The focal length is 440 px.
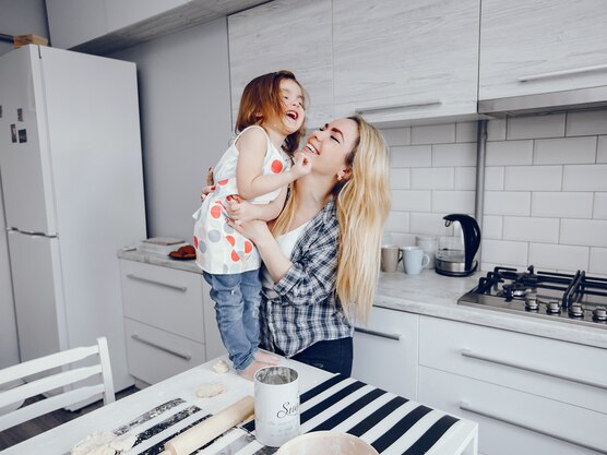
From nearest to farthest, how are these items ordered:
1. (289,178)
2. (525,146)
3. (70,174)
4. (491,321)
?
(289,178)
(491,321)
(525,146)
(70,174)

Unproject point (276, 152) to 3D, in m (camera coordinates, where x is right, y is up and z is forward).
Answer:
(-0.08, 0.22, 1.25)

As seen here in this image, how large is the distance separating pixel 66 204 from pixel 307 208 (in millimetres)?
1749

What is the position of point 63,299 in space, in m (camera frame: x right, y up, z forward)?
(-1.37, -0.41, 2.45)

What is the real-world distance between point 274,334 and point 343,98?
110cm

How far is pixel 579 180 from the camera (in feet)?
5.68

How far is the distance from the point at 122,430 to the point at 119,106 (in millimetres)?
2325

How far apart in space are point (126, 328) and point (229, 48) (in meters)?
1.81

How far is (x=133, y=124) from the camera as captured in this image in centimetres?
277

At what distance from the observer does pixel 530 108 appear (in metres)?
1.46

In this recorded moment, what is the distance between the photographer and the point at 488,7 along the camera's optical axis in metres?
1.51

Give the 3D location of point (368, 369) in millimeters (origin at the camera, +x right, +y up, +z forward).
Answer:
(250, -549, 1695)

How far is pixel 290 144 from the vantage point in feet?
4.78

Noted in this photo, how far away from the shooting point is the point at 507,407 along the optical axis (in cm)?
140

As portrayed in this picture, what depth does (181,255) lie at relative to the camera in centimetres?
239

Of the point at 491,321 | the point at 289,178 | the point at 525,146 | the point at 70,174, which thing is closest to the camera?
the point at 289,178

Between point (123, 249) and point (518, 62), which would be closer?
point (518, 62)

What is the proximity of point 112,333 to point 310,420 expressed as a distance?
2.22 meters

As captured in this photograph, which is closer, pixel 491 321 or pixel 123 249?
pixel 491 321

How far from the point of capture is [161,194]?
292 cm

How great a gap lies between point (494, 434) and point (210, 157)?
2.02 meters

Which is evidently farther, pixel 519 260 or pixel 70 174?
pixel 70 174

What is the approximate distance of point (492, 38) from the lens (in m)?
1.51
